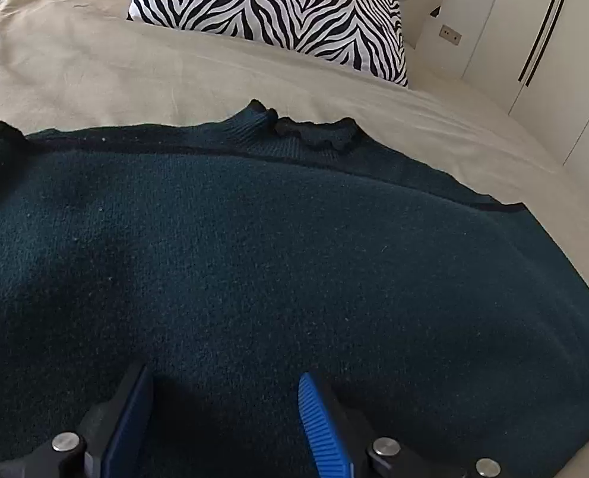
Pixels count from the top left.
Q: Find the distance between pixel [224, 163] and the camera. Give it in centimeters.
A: 19.3
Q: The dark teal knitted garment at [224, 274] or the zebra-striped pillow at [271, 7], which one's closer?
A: dark teal knitted garment
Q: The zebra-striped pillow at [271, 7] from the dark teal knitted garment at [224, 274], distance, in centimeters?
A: 65.8
